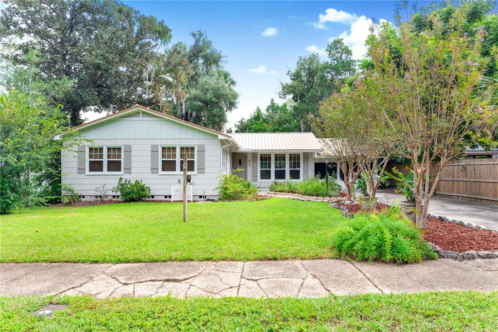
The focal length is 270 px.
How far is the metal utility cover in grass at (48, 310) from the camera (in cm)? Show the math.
Opposite edges: (35, 315), (63, 304)
Real span ~ 30.7 cm
Apparent span = sqrt((63 - 35)**2 + (315 - 304)**2) = 30 px
Depth = focal length * real span / apparent span = 270 * 30.7 / 30 = 276.3 cm
